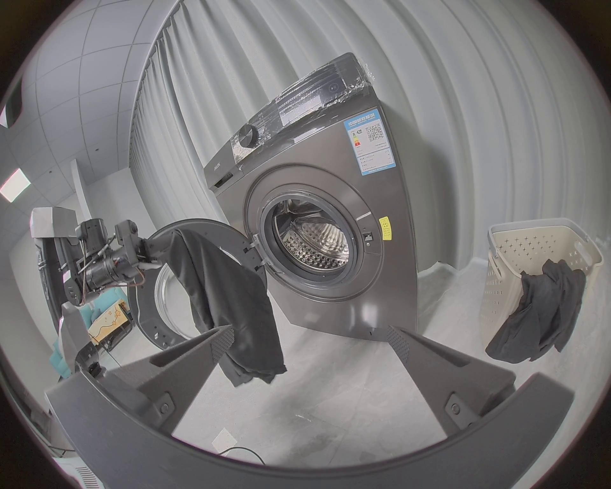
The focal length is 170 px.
Would point x=418, y=201 be more than 200cm from the camera in this shot? Write 1 for yes and 0 for no.
0
How far is point x=292, y=173 from me, looking through this camera (cm)? Roughly is fine.
Roughly 38cm
camera to point x=405, y=264 distance pls
Report lengths in cm. Roughly is fine.
Roughly 35cm
Tell which is farther away: point x=306, y=232 or point x=338, y=300.
Point x=306, y=232
What's the distance to point x=263, y=184 from the camera position (cm)? Roughly is fine.
Roughly 44cm
What is the direct line distance between point x=450, y=273 and point x=338, y=300 (cm)? Roughly is fine.
Roughly 64cm
From where this photo was taken, how far away is point x=450, y=273 (cm)? Roughly is fine.
Roughly 67cm
